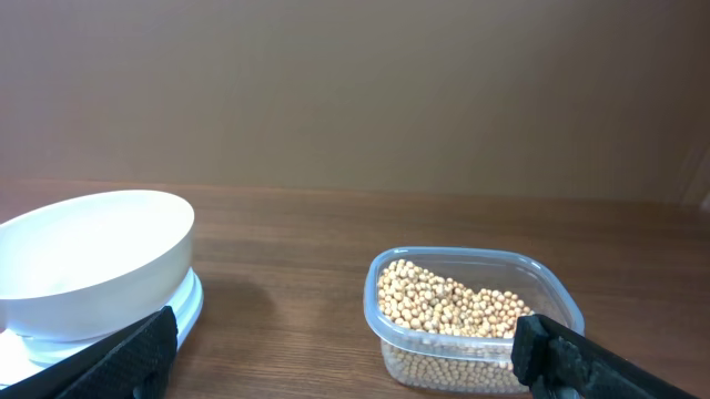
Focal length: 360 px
**Answer left or right: which side of the white scale at 28,355 is the hand on in the photo?**
right

**Determine whether the white bowl at 97,249 is down or up from the white scale at 28,355 in the image.**
up

**left or right: which way must the white bowl at 97,249 be moved to line up with the gripper?**
right

